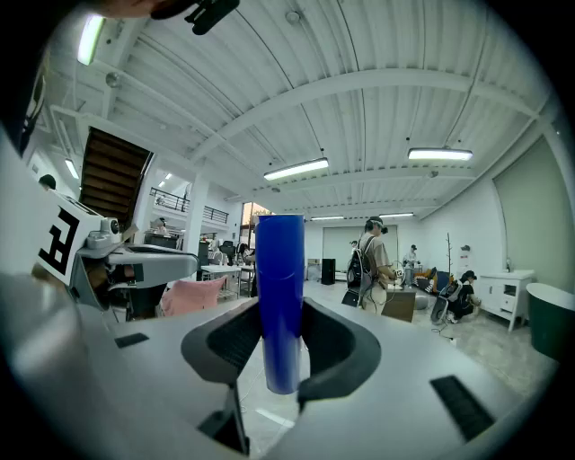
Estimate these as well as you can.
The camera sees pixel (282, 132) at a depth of 1.7 m.
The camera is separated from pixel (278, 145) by 2.0 m.
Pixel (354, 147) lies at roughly 1.9 m from the camera.
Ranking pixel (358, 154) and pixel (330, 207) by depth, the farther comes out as pixel (330, 207).
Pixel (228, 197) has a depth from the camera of 6.5 m.
